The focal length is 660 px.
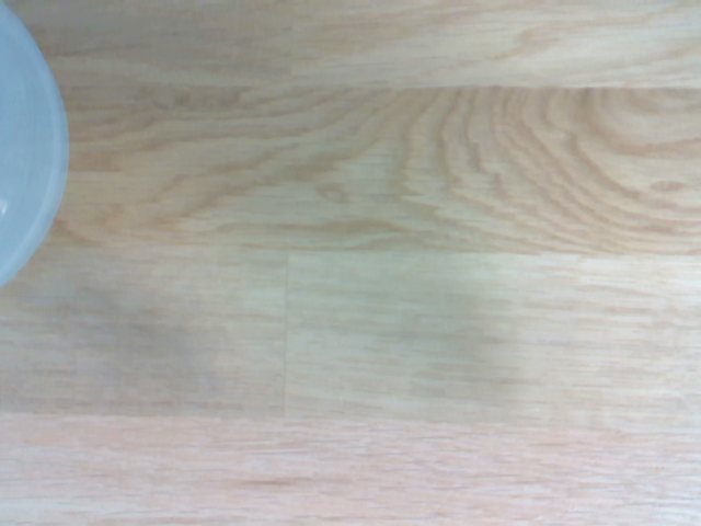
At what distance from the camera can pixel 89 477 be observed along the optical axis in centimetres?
20.6

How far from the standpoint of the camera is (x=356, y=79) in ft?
0.697

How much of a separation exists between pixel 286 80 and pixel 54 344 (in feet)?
0.361

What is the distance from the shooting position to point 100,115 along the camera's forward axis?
21.1 cm

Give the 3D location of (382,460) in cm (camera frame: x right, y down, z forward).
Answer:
(0.9, 6.2, 20.3)

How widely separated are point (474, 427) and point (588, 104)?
0.106 metres

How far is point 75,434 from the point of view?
0.207 m

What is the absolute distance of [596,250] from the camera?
0.205 metres

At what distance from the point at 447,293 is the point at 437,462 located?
0.169 ft

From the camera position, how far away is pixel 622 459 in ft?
0.660

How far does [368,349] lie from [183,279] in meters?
0.062

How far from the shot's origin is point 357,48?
0.700 ft

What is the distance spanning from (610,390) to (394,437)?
67mm

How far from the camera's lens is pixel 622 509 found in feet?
0.657

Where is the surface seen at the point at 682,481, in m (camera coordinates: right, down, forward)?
(0.099, 0.067, 0.200)

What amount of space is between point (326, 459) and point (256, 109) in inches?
4.38

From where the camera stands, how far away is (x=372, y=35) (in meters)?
0.214

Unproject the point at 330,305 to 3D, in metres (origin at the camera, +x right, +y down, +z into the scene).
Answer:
(-0.007, 0.015, 0.206)
